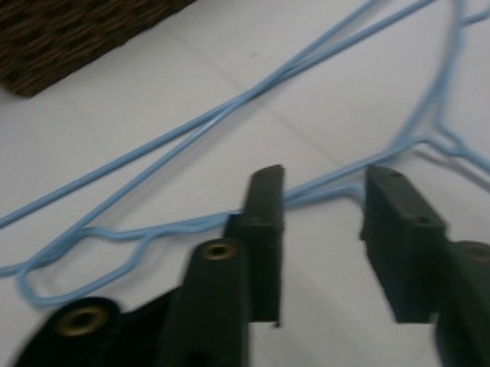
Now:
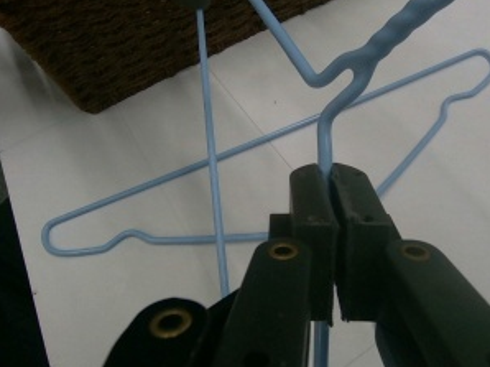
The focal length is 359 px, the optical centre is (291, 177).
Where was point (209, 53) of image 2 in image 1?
[166, 13]
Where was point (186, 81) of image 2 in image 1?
[142, 47]
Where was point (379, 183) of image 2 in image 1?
[402, 125]
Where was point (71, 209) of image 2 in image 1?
[3, 215]
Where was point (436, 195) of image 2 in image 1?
[477, 127]
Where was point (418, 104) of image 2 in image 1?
[428, 33]
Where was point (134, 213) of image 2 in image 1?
[89, 207]
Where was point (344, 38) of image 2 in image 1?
out of view
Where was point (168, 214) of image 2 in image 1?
[136, 202]
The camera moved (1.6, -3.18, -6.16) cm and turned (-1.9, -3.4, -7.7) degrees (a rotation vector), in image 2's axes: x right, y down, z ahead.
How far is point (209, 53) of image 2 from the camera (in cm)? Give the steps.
In image 1: (166, 13)
Lens distortion: small
With the camera's turn undone = (166, 13) rotated by (1.9, 3.4, 7.7) degrees = (211, -13)
Disparity in y = -13 − 53 = -66 px
Pixels from centre = -13 − 177 = -190 px
Depth = (focal length × move down − pixels from centre × move ahead) ÷ disparity = (359 × (-3.18) − (-190) × (-6.16)) ÷ (-66) = (-1141.62 − 1170.4) ÷ (-66) = -2312.02 ÷ (-66) = 35.0 cm
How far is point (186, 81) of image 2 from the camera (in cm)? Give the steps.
In image 1: (142, 47)
Lens distortion: small
With the camera's turn undone = (142, 47) rotated by (1.9, 3.4, 7.7) degrees = (184, 19)
Disparity in y = 19 − 81 = -62 px
Pixels from centre = 19 − 177 = -158 px
Depth = (focal length × move down − pixels from centre × move ahead) ÷ disparity = (359 × (-3.18) − (-158) × (-6.16)) ÷ (-62) = (-1141.62 − 973.28) ÷ (-62) = -2114.9 ÷ (-62) = 34.1 cm
